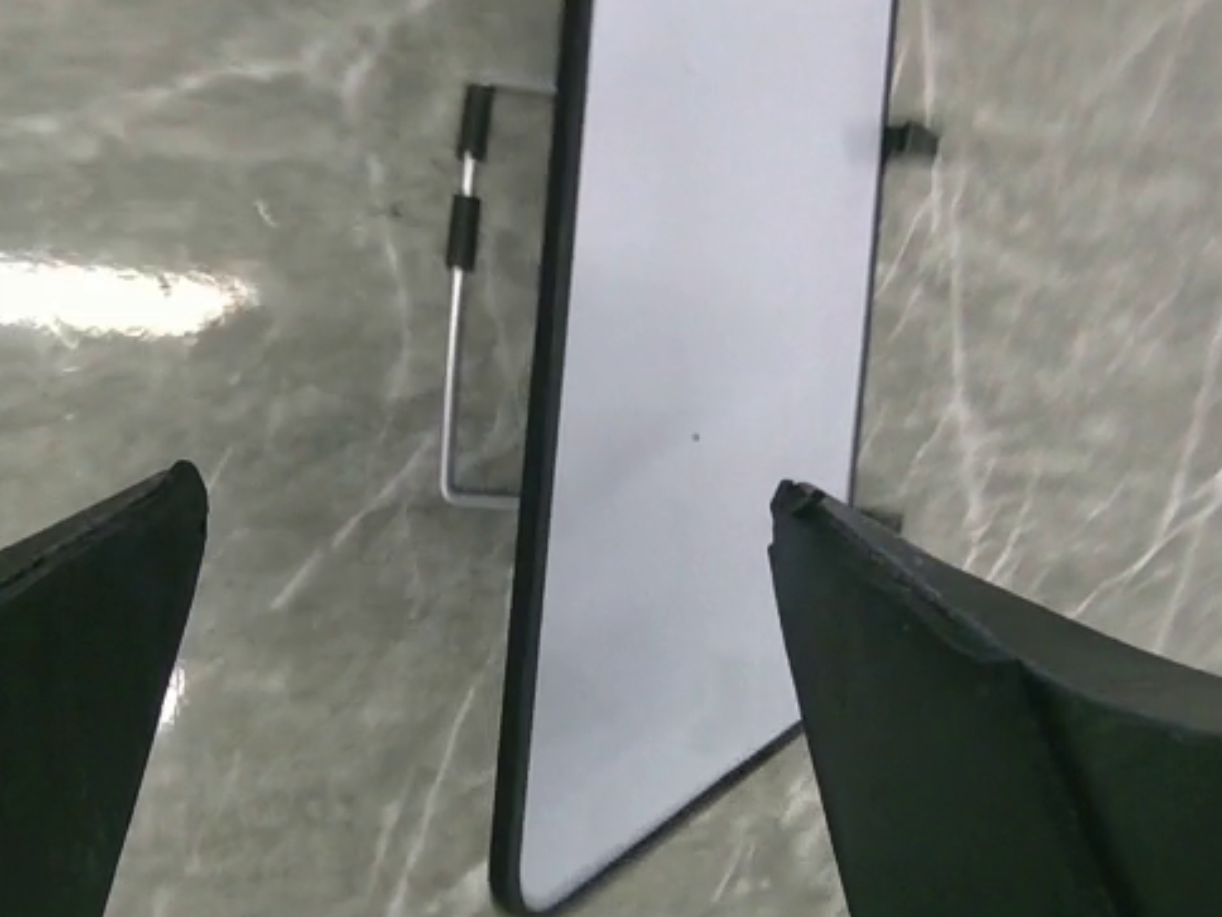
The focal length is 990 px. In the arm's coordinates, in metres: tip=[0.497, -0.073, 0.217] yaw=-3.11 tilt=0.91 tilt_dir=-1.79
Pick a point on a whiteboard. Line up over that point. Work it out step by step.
Whiteboard: pixel (675, 622)
Spot straight below the gripper: (339, 426)
Offset right in the picture ~ 0.076 m
Offset up in the picture ~ -0.045 m
Picture right, in the arm's axes = (cos(yaw), sin(yaw)) = (cos(-3.11), sin(-3.11)) = (-1.000, -0.032)
Picture up, in the arm's axes = (-sin(yaw), cos(yaw)) = (0.032, -1.000)
Move = offset right * picture right + offset up * picture up = 0.076 * (-1.000, -0.032) + (-0.045) * (0.032, -1.000) = (-0.077, 0.043) m
Target = tip + move = (0.497, -0.073) + (-0.077, 0.043) = (0.420, -0.030) m
Distance to move = sqrt((-0.077)**2 + 0.043**2) = 0.088 m
Lined up already (within 0.02 m)? 0.088 >= 0.02, so no
